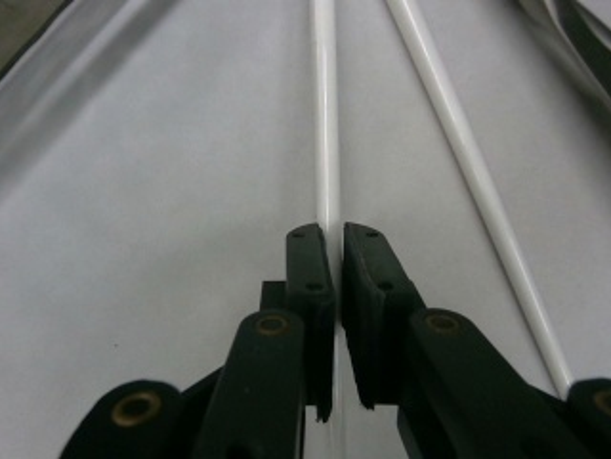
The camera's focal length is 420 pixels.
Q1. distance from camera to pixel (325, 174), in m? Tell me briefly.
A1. Around 0.126 m.

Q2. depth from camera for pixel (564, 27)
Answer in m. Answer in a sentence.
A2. I'd say 0.130 m.

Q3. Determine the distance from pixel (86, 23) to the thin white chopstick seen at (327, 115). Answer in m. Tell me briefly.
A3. roughly 0.078 m

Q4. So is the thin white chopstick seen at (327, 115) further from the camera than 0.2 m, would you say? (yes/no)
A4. no

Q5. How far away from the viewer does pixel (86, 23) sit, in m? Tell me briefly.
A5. 0.123 m, roughly.

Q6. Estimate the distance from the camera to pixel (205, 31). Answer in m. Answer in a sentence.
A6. Pixel (205, 31) sits about 0.126 m away.

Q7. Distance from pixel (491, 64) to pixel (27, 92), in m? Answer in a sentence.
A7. I'd say 0.143 m.

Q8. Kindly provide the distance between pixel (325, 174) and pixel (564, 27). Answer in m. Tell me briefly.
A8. 0.088 m or so.

